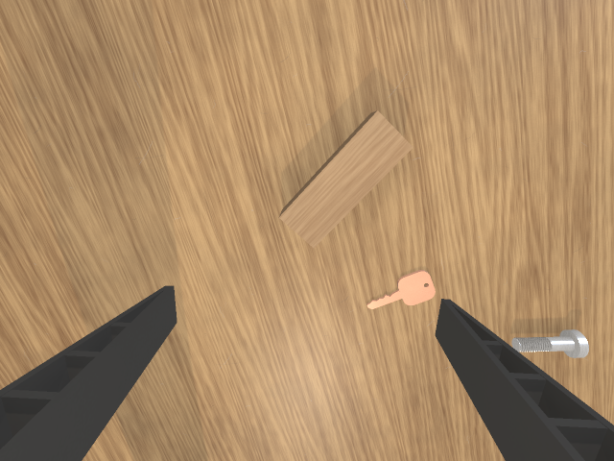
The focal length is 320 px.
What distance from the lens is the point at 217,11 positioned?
21.8 centimetres

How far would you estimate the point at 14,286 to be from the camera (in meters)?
0.281

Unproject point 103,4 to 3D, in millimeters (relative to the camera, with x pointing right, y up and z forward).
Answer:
(-139, 154, 218)

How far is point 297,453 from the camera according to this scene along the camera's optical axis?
330mm

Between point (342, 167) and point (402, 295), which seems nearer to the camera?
point (342, 167)

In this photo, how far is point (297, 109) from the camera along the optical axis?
23.5 cm

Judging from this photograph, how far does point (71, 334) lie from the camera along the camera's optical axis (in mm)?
294

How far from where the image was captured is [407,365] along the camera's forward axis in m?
0.297

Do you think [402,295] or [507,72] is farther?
[402,295]

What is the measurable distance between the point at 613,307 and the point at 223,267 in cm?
33.8

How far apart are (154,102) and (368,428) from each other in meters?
0.350

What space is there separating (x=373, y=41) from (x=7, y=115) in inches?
10.83

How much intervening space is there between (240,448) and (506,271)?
309mm

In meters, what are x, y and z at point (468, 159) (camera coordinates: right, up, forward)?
(0.123, 0.054, 0.243)

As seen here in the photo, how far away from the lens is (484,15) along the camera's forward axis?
0.708ft

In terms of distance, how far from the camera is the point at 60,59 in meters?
0.228

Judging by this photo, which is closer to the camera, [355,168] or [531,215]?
[355,168]
